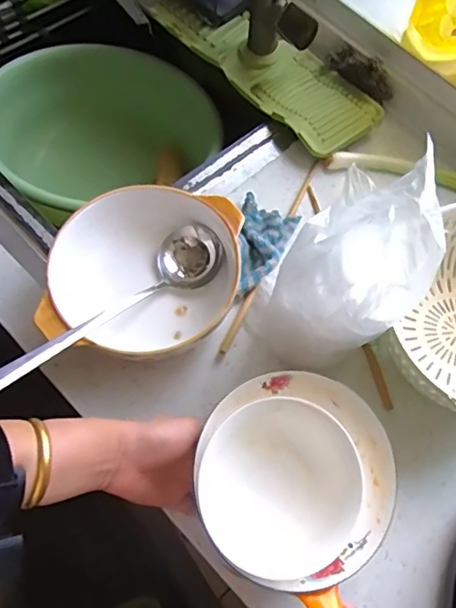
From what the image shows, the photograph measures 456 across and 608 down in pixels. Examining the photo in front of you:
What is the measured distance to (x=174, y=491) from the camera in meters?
0.486

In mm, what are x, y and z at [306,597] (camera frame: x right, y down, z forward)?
(64, 236, 426)

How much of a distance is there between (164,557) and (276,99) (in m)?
1.019

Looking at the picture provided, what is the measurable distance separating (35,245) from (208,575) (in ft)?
3.127

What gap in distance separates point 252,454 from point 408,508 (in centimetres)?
19.5

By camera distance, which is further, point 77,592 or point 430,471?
point 77,592

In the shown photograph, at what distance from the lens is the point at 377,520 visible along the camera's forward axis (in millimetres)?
450

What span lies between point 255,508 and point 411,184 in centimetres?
27.6

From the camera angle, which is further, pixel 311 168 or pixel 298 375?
pixel 311 168

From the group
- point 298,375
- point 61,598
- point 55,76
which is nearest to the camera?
point 298,375

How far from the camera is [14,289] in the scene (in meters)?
0.614

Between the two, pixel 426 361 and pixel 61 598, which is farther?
pixel 61 598

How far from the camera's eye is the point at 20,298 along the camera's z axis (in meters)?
0.611

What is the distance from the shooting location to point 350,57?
69.9 cm

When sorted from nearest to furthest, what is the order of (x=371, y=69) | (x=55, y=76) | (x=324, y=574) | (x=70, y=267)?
(x=324, y=574)
(x=70, y=267)
(x=371, y=69)
(x=55, y=76)

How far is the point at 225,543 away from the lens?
385mm

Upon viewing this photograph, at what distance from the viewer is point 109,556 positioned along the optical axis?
3.997ft

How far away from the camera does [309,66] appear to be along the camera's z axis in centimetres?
74.7

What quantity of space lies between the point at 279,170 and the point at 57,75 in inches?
16.86

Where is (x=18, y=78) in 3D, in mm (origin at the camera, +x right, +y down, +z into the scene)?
(-314, -342, 836)

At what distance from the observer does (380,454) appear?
0.476 metres

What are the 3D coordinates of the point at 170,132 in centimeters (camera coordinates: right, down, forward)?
(-10.1, -31.3, 97.7)

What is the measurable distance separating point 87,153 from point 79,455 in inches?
25.65
